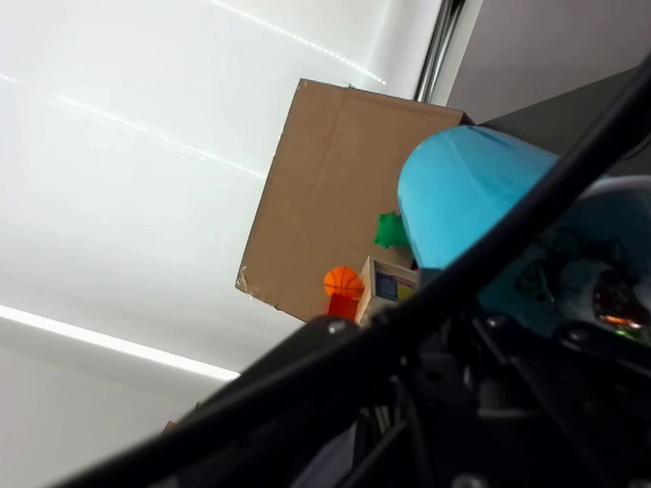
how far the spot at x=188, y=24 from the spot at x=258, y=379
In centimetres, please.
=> It's about 132.5 centimetres.
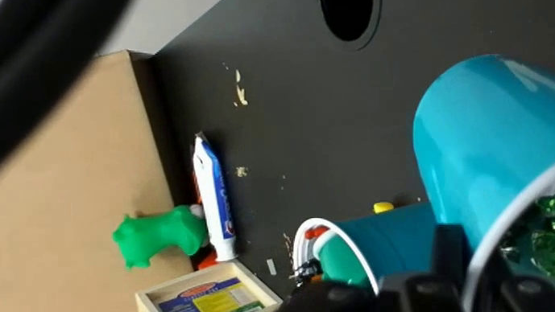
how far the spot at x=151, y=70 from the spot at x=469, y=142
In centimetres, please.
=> It's about 77.3 centimetres.
